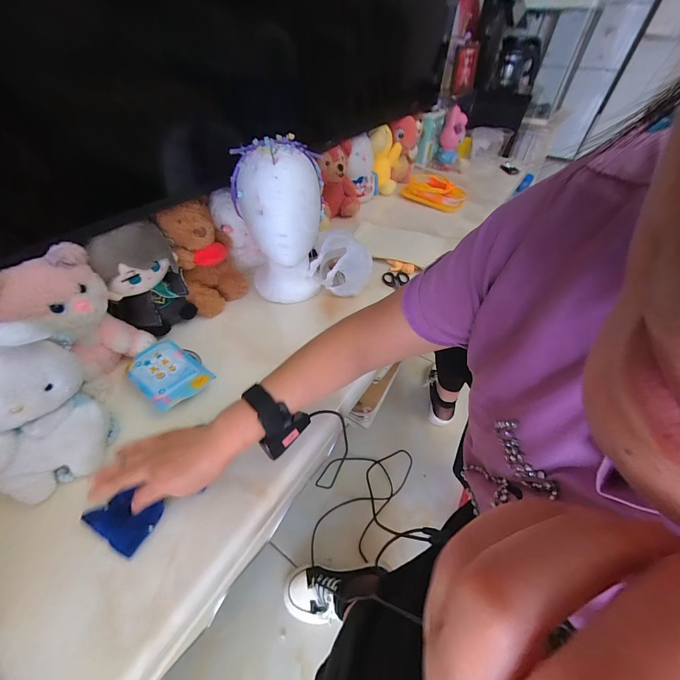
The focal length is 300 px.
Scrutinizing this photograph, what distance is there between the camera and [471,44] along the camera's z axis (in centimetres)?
121.8

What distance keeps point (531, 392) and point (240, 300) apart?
0.578 metres

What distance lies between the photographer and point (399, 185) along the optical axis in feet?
3.509

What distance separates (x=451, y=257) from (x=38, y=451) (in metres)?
0.534

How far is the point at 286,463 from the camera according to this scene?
1.399 ft

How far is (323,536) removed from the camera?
749mm

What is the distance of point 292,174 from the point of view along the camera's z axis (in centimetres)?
49.3

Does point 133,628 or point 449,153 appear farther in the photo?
point 449,153

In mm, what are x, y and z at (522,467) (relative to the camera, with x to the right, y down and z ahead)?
(155, 108, 254)

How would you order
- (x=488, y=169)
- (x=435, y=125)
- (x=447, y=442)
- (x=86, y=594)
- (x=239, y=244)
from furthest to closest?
(x=488, y=169) > (x=435, y=125) > (x=447, y=442) > (x=239, y=244) > (x=86, y=594)

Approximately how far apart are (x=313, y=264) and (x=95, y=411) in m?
0.466

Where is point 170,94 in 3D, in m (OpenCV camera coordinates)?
(-0.396, -0.573, 0.697)

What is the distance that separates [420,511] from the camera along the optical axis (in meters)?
0.812

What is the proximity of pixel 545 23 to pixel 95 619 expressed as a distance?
2574 millimetres

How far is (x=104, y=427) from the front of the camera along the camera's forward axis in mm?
422

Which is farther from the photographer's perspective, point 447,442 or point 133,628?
point 447,442

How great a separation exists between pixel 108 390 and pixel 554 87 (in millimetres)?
2424

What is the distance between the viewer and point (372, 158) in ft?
3.025

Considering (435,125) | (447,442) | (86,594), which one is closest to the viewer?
(86,594)

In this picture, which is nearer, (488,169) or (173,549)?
(173,549)

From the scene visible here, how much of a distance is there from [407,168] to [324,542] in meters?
1.237

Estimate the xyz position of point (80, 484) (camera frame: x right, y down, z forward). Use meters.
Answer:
(-0.341, 0.190, 0.392)

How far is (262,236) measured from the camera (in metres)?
0.523
